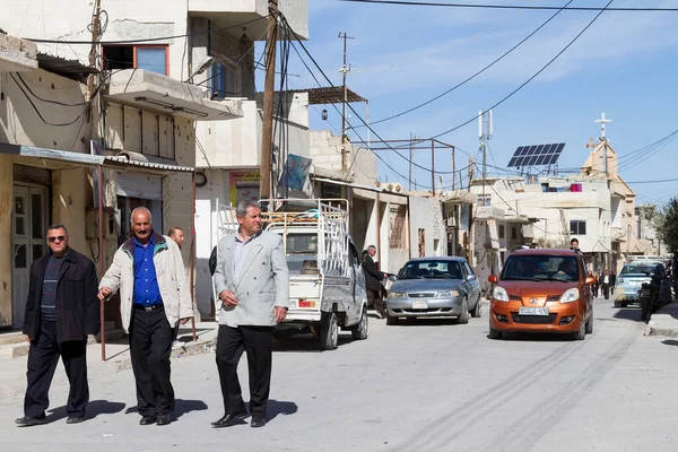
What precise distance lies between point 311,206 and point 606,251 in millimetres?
55496

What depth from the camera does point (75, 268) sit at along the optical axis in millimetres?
9023

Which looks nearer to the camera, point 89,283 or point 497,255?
point 89,283

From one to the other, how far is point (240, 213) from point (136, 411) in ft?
8.06

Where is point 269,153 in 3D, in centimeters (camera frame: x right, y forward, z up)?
(-145, 2012, 152)

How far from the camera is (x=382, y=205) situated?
37.2 m

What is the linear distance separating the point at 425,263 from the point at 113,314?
9.35 meters

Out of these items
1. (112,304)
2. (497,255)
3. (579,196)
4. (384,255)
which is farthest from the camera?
(579,196)

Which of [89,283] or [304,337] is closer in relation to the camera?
[89,283]

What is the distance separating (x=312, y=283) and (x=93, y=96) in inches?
213

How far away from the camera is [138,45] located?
24234 millimetres

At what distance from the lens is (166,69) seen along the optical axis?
24.1 m

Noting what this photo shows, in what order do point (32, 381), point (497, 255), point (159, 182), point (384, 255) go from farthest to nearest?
point (497, 255), point (384, 255), point (159, 182), point (32, 381)

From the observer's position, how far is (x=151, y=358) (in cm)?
873

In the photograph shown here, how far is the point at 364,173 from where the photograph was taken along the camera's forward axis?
3634 cm

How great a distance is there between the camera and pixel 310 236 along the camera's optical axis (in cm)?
1792

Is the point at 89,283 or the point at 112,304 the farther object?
the point at 112,304

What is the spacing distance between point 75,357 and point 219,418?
1464mm

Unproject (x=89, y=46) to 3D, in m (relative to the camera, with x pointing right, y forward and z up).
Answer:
(-6.15, 23.89, 4.42)

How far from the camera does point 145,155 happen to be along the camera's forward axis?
1980cm

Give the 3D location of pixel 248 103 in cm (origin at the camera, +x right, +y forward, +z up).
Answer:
(-232, 2472, 313)

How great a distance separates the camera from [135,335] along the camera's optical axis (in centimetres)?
882

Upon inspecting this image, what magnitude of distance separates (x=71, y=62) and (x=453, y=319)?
12.6 meters
